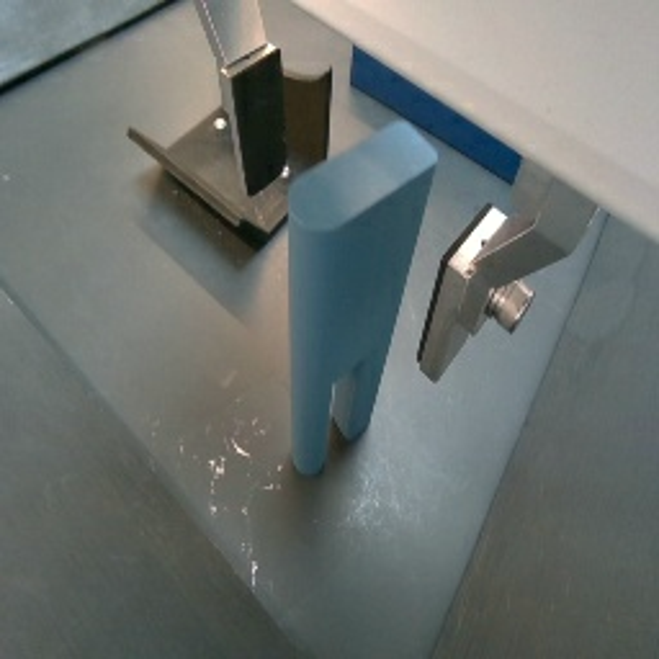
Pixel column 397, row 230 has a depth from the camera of 13.8 centimeters.
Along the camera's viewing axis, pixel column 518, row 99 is 7.0 centimeters out.
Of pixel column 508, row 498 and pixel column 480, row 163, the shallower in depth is pixel column 508, row 498.
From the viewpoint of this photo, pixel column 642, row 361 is 22.7 centimeters away.
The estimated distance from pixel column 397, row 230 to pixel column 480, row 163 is 27.5 centimeters.
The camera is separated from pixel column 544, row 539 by 19.7 centimeters.
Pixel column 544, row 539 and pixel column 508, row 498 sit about 2.9 centimeters from each other.
